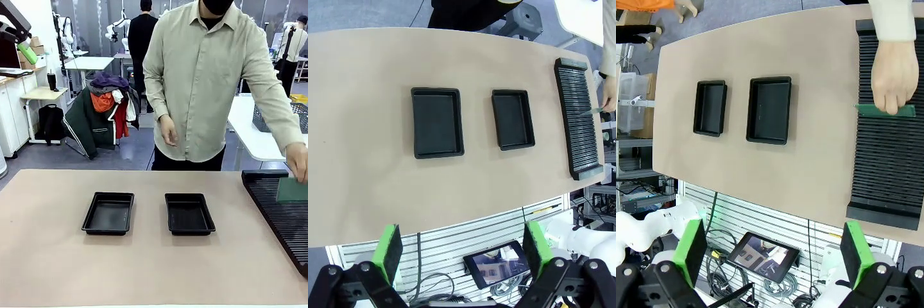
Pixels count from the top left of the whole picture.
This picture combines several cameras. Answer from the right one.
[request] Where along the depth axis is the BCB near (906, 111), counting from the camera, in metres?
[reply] It's 0.467 metres away.
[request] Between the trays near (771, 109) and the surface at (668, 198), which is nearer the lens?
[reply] That would be the trays near (771, 109).
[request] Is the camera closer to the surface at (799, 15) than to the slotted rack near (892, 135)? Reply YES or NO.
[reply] NO.
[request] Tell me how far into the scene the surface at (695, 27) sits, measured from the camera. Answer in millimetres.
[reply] Estimated at 2202 millimetres.
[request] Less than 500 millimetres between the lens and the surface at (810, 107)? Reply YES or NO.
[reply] NO.
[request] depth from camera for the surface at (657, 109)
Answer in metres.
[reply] About 1.095 metres.
